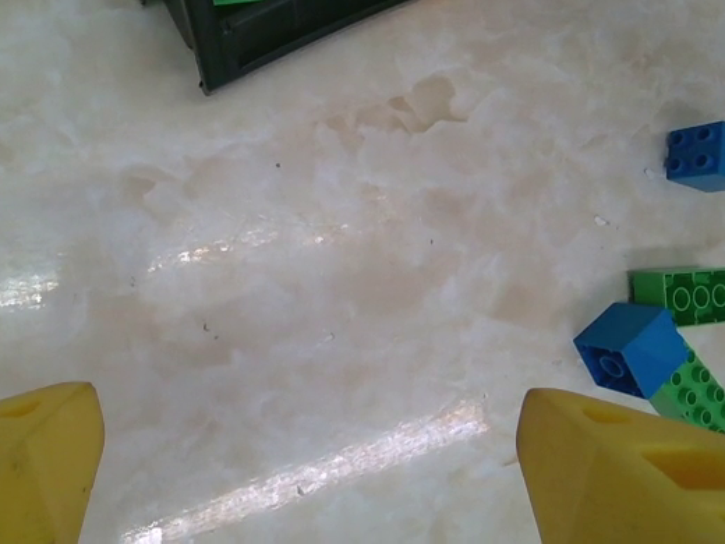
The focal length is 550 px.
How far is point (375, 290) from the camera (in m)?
0.267
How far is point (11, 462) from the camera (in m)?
0.068
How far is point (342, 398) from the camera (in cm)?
25.8
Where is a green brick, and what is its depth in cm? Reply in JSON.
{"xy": [697, 296], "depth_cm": 31.5}
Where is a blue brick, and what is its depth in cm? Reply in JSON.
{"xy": [632, 349], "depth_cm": 27.8}
